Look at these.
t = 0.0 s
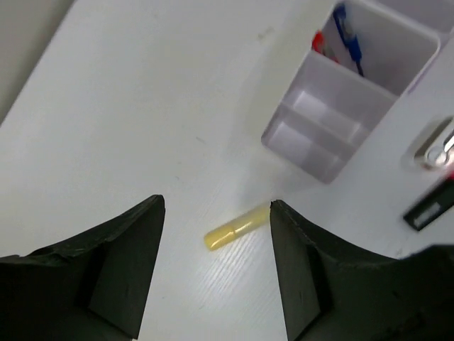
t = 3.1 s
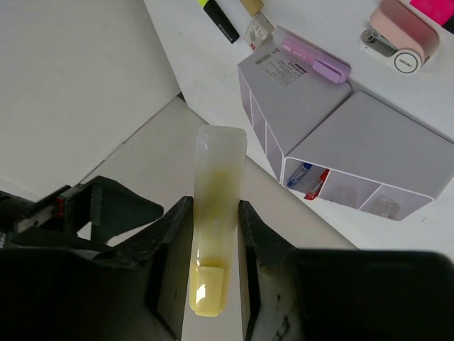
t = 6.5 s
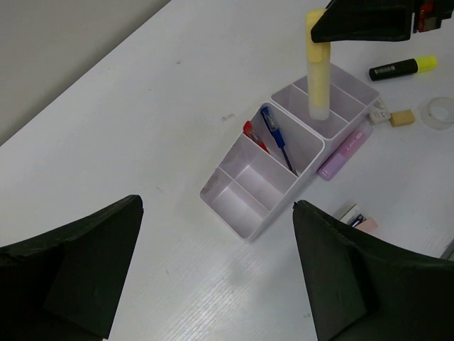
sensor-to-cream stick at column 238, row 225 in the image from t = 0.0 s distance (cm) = 37.6
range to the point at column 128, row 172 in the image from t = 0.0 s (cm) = 41.9
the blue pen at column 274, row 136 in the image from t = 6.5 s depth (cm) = 37.4
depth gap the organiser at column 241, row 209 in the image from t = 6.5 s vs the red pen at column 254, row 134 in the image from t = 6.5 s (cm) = 7.9
